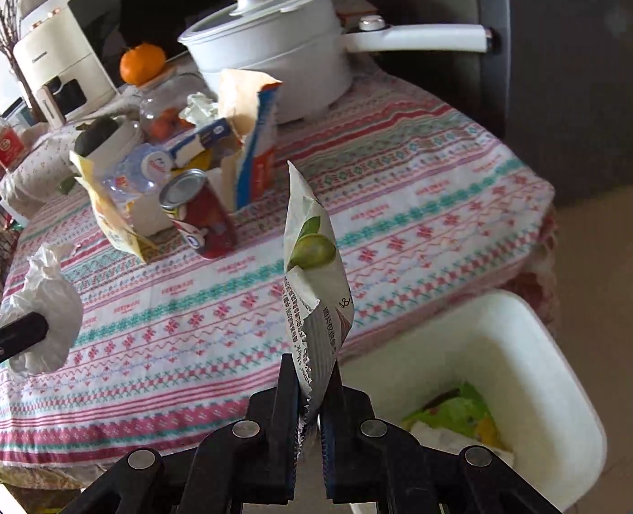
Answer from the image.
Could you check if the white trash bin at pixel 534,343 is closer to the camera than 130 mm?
No.
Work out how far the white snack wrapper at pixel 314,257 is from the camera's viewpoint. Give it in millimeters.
Roughly 99 mm.
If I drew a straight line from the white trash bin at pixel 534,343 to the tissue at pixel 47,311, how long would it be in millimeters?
Roughly 372 mm.
